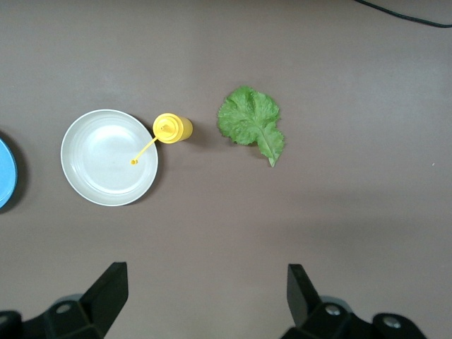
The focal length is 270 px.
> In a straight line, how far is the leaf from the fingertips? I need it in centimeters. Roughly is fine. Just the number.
43
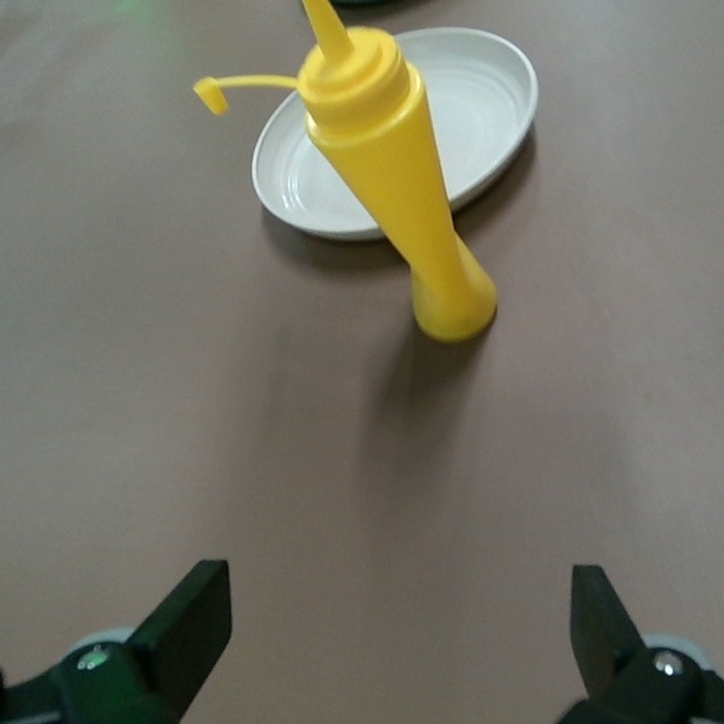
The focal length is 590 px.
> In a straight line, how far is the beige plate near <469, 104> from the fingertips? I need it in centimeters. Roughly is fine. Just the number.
33
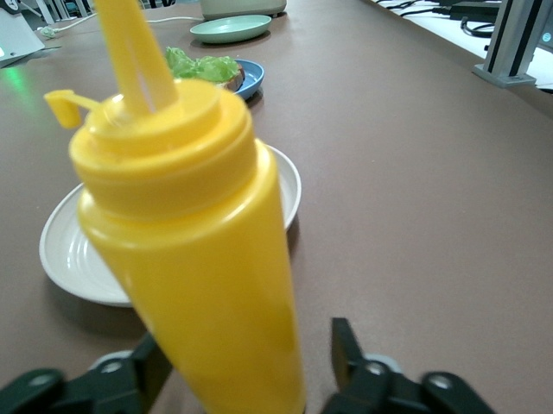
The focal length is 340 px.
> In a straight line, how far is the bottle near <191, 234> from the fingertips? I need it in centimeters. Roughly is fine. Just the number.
12
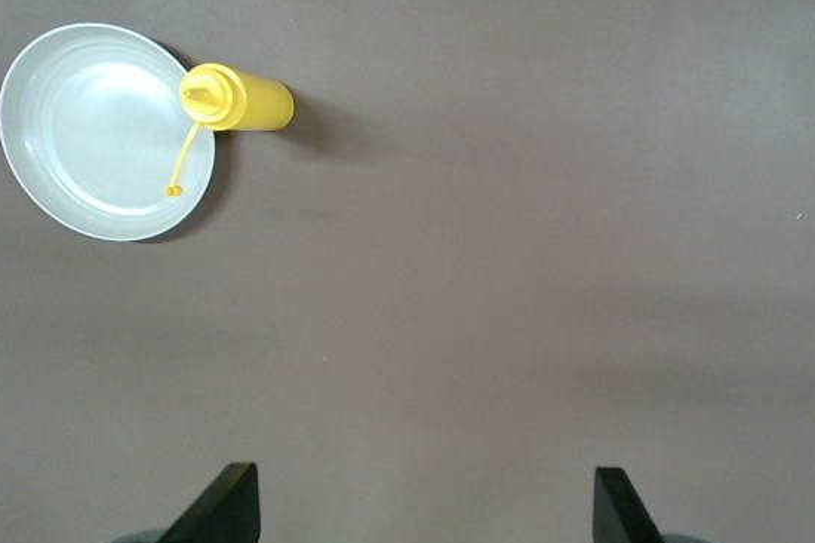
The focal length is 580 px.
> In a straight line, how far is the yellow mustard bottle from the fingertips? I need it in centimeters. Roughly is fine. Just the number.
36
